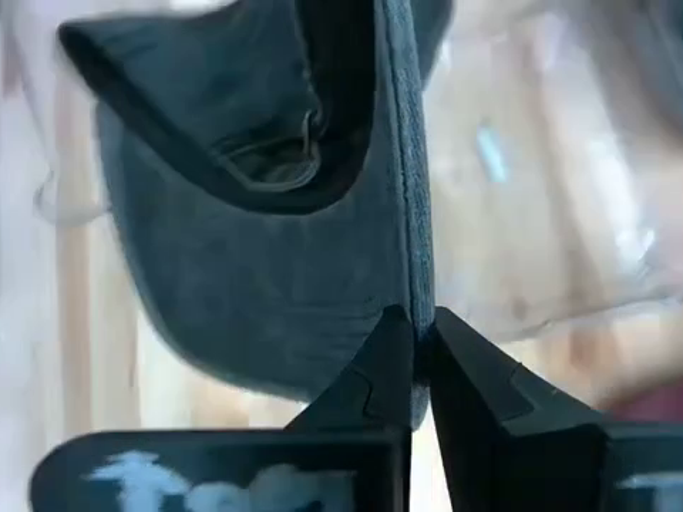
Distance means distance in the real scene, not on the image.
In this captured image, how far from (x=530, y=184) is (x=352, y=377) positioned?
315 millimetres

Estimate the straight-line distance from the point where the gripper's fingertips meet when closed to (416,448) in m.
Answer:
0.236

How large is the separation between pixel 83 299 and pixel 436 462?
0.324 m

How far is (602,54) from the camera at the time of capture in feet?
1.124

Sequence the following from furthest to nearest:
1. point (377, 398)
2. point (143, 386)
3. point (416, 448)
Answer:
point (143, 386) → point (416, 448) → point (377, 398)

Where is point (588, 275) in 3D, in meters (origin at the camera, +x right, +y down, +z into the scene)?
(0.180, 0.014, 0.322)

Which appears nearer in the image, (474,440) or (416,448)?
(474,440)

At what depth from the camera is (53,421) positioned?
408mm

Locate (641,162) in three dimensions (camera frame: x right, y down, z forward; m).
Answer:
(0.223, -0.069, 0.324)

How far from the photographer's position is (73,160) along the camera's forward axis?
0.444m

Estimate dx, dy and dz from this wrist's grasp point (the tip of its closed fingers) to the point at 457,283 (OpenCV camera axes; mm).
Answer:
(68, 3, 238)

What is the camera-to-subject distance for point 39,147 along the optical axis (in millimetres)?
455

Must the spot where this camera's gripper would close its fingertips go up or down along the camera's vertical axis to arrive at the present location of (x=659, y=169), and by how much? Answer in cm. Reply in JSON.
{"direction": "up", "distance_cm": 8.2}

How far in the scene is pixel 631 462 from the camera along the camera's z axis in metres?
0.032

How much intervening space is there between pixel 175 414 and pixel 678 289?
392mm

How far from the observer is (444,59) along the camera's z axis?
37.5cm

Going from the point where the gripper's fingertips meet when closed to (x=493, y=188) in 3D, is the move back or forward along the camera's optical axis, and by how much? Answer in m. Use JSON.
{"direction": "forward", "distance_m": 0.242}

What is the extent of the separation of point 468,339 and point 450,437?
0.058 ft

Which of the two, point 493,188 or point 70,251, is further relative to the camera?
point 70,251

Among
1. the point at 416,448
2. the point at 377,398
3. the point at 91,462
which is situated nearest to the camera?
the point at 91,462

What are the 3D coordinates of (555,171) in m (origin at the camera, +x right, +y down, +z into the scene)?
(0.163, -0.065, 0.339)

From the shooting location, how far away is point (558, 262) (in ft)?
1.080

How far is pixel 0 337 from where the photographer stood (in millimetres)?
432

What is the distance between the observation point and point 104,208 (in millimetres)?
428

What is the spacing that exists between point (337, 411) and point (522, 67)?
0.371 meters

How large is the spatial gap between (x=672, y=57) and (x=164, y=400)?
481mm

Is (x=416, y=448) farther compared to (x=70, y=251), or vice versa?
(x=70, y=251)
